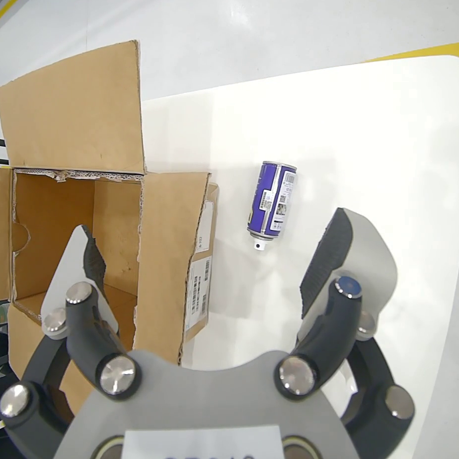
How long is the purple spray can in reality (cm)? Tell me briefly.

Maybe 11.7 cm.

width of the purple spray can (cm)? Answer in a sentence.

It's about 4.5 cm across.

